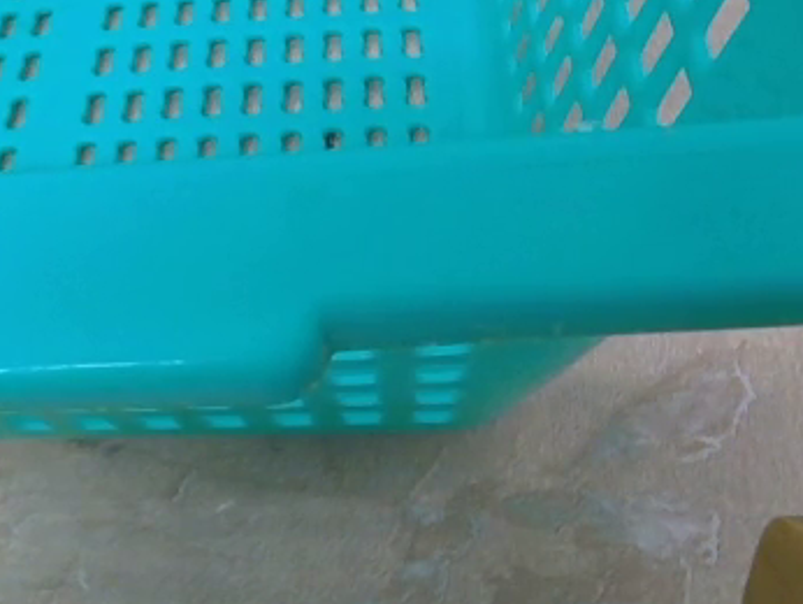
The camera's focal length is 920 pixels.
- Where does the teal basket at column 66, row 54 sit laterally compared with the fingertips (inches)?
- 2.1 inches to the left
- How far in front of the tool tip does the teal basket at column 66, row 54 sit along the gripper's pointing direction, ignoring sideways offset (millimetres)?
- 145 millimetres
